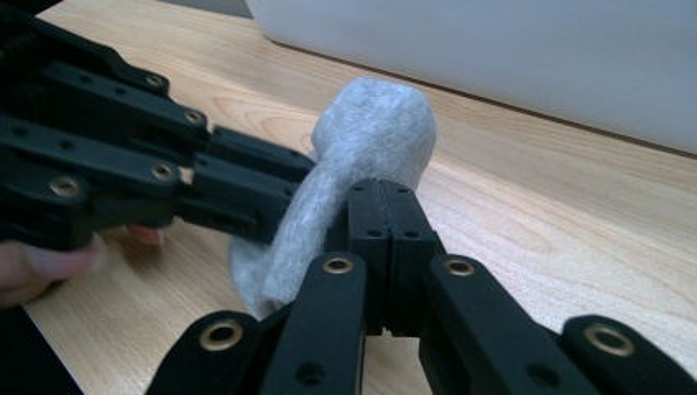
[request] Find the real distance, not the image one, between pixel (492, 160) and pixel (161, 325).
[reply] approx. 15cm
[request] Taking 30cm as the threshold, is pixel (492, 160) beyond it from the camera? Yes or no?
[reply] no
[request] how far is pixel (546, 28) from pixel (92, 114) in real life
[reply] approx. 16cm
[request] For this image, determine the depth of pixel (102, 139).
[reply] approx. 12cm
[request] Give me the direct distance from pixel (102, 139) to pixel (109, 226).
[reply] approx. 4cm
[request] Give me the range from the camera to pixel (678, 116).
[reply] approx. 13cm
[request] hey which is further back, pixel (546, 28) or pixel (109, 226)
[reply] pixel (546, 28)
